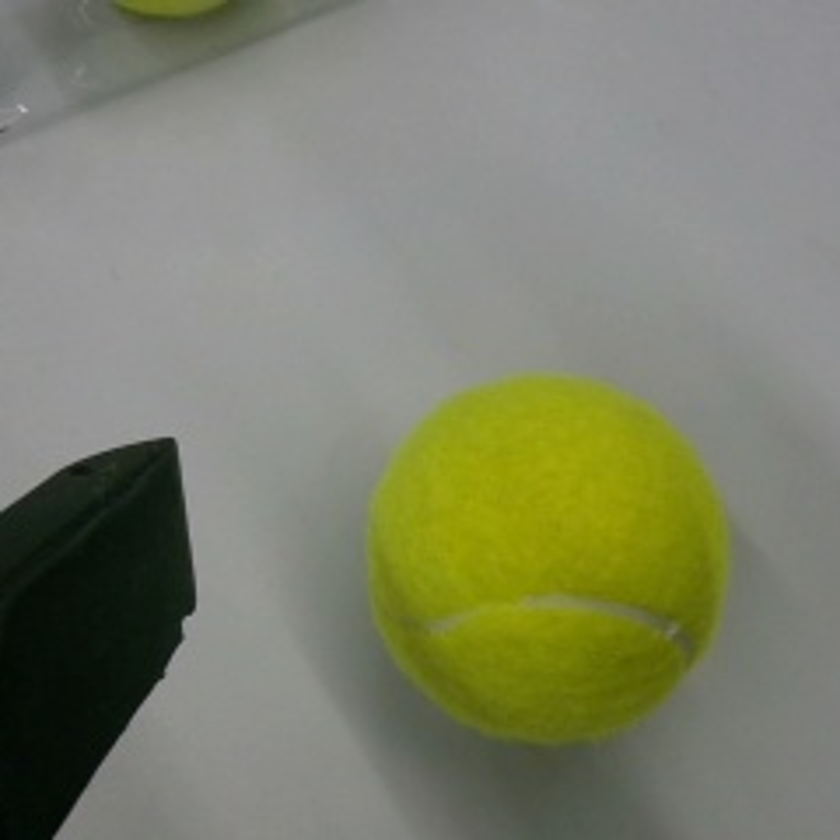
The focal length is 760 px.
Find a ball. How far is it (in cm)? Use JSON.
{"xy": [547, 558], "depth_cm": 11.5}
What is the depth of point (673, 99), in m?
0.23
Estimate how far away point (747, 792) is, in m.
0.16
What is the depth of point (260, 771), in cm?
16.0
